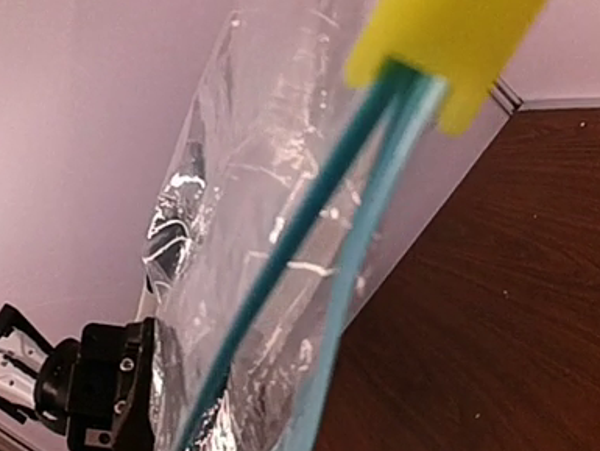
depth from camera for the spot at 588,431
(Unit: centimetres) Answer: The depth of the spot at 588,431 is 35.1 centimetres.
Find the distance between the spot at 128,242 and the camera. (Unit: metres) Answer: Measured from the camera, the spot at 128,242 is 0.799 metres away.
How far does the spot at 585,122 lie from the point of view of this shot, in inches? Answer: From the viewpoint of this photo, the spot at 585,122 is 24.6 inches away.
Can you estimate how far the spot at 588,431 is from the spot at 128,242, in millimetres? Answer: The Euclidean distance from the spot at 128,242 to the spot at 588,431 measures 680 millimetres.
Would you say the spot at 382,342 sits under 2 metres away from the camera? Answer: Yes.
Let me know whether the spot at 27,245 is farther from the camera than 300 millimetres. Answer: Yes.
